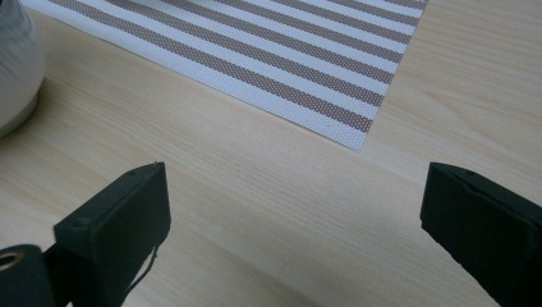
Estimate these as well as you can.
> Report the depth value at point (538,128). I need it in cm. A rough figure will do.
Depth: 17 cm.
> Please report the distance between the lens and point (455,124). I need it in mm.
That's 172 mm.
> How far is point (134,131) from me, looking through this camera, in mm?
Around 172 mm.
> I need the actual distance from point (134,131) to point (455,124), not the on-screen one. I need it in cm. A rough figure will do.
About 20 cm apart.
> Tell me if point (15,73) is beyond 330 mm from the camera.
no
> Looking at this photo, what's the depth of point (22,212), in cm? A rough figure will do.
It's roughly 15 cm from the lens.
